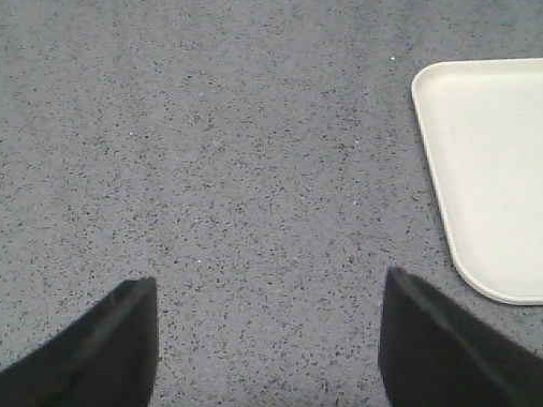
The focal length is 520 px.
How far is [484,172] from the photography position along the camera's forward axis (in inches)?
14.89

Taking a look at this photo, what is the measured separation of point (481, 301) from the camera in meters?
0.320

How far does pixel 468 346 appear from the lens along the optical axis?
0.274ft

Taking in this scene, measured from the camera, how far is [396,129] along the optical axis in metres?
0.410

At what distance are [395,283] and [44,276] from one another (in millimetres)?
293

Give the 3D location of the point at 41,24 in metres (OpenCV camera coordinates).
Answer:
(-0.227, -0.177, 0.517)

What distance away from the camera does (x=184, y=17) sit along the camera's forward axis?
0.514 m

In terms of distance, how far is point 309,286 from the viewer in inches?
13.07

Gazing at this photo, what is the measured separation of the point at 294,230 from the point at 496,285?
0.129 m

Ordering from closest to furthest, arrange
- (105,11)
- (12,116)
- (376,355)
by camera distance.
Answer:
(376,355) < (12,116) < (105,11)

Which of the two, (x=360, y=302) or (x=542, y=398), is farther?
(x=360, y=302)

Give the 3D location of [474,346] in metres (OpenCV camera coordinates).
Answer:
(0.032, 0.022, 0.083)

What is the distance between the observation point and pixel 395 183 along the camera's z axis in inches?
14.87

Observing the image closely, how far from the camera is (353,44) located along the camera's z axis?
0.477 m

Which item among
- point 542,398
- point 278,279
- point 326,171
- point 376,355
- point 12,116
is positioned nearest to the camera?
point 542,398

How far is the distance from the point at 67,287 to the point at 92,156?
0.113 meters

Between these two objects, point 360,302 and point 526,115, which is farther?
point 526,115

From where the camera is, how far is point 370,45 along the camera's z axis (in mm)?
474

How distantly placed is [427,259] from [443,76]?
178 mm

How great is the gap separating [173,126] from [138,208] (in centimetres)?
8.3

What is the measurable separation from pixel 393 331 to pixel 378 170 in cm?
28.5

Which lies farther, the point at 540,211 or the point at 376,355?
the point at 540,211

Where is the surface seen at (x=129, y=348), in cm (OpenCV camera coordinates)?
(-2.6, 2.6, 9.6)
